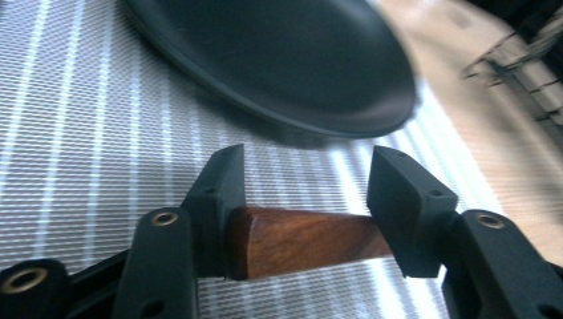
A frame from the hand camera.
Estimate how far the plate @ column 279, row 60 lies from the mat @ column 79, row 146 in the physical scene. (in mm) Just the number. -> 118
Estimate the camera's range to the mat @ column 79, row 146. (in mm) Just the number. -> 107
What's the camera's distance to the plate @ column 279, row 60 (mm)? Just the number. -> 178
